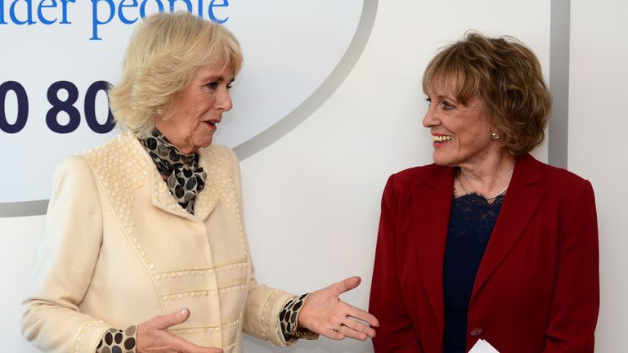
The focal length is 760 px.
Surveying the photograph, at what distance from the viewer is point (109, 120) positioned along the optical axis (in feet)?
8.81

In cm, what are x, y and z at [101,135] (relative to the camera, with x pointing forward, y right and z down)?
(269, -75, -15)

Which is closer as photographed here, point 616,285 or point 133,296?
point 133,296

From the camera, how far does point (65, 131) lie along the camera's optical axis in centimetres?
267

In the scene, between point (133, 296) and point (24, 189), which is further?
point (24, 189)

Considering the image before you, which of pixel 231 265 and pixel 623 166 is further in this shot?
pixel 623 166

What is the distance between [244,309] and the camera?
7.91 feet

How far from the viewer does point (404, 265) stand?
2494 millimetres

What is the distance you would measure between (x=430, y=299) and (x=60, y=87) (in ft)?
4.80

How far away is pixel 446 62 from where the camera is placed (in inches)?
96.1

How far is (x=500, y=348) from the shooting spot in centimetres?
236

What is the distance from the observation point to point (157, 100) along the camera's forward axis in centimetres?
217

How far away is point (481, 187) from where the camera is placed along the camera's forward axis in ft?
8.22

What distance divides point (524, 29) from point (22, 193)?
1.90m

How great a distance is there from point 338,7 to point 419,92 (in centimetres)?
43

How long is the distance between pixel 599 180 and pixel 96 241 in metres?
1.82

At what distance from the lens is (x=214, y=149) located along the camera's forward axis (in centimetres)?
246

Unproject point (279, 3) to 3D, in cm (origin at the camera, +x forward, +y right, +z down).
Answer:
(272, -12, -62)

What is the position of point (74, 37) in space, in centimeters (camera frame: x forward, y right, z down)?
(266, -84, -49)

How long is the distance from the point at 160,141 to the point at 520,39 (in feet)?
4.59

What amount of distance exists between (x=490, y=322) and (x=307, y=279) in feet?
2.44
